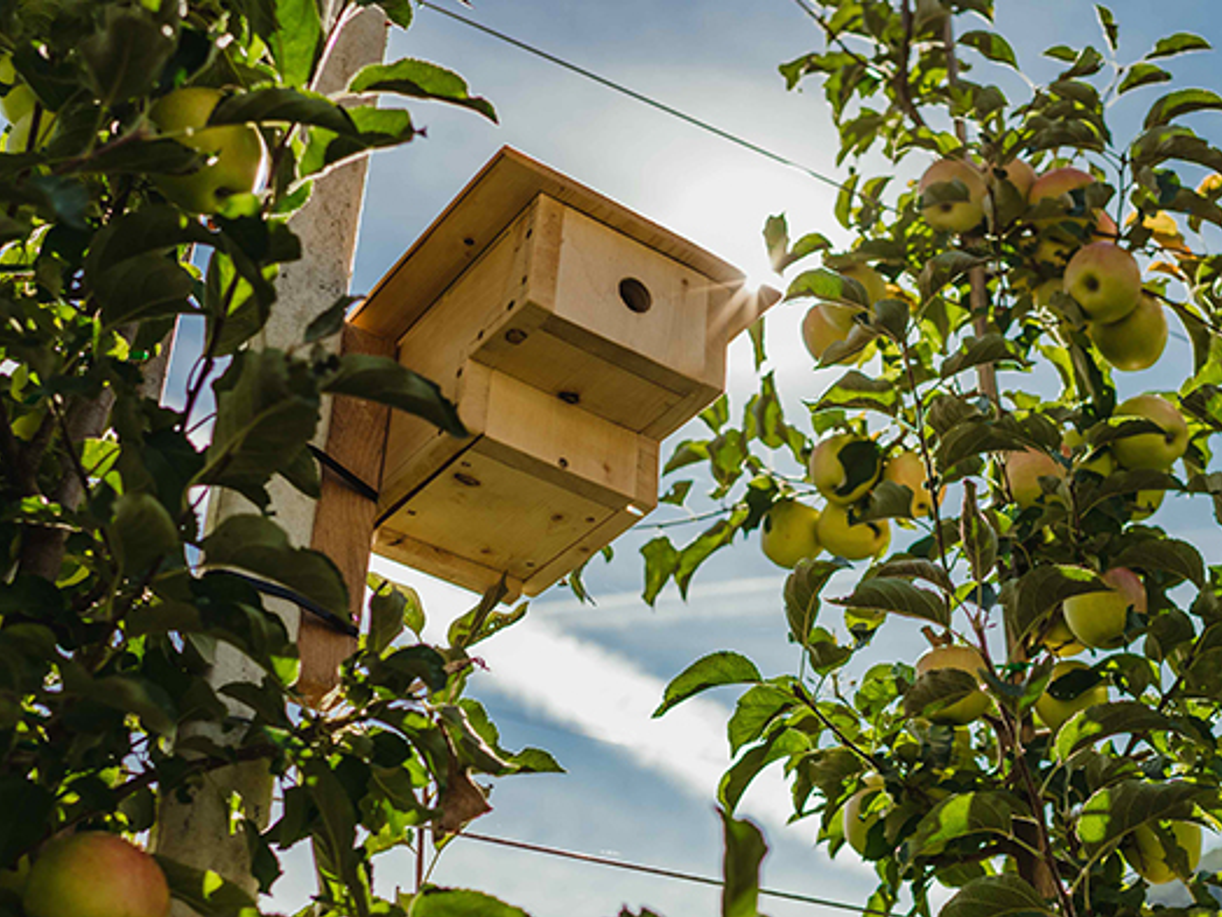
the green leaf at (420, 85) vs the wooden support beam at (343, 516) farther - The wooden support beam.
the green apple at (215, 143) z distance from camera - 89cm.
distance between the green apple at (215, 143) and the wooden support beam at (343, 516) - 39cm.
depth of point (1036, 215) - 139cm.
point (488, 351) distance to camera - 133cm.
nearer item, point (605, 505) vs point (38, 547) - Point (38, 547).
